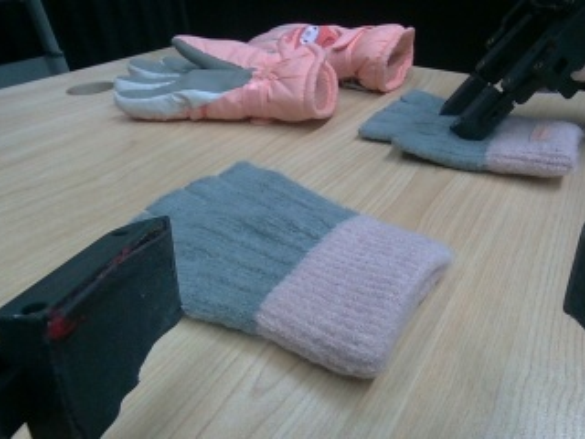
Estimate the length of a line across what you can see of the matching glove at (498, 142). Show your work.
Real size ≈ 15.2 cm
Edge pixels: (373, 115), (577, 159)
Size in the image = sqrt((577 - 373)^2 + (159 - 115)^2) = 209 px
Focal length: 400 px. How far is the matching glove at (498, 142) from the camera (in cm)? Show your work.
Distance from the camera = focal length * real size / size in the image = 400 * 15.2 / 209 = 29.1 cm
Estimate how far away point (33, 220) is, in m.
0.227
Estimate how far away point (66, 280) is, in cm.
6.5
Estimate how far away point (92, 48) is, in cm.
129.7
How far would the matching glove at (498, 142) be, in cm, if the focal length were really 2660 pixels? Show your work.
Distance from the camera = focal length * real size / size in the image = 2660 * 15.2 / 209 = 193.5 cm
